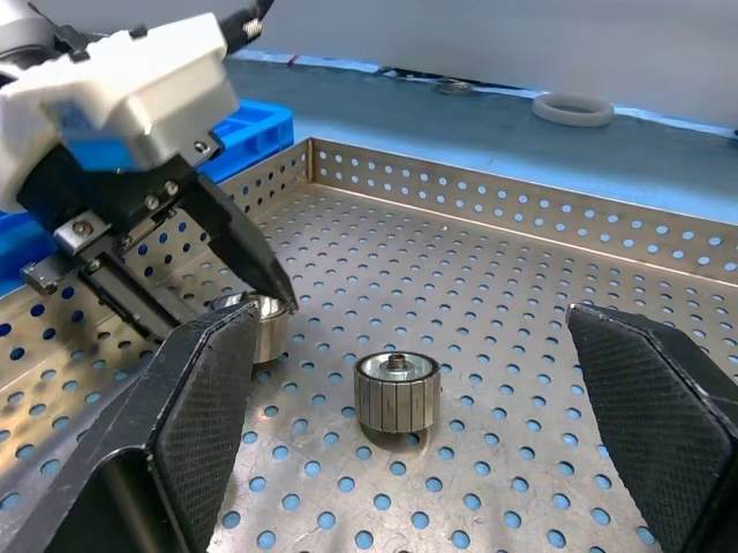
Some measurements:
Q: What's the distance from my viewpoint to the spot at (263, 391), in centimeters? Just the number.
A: 21.1
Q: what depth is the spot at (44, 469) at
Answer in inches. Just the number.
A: 6.9
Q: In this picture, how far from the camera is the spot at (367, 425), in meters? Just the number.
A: 0.189
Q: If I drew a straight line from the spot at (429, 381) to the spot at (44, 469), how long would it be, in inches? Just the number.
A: 6.1
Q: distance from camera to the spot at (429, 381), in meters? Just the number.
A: 0.182
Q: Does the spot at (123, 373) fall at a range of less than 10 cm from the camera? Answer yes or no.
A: No
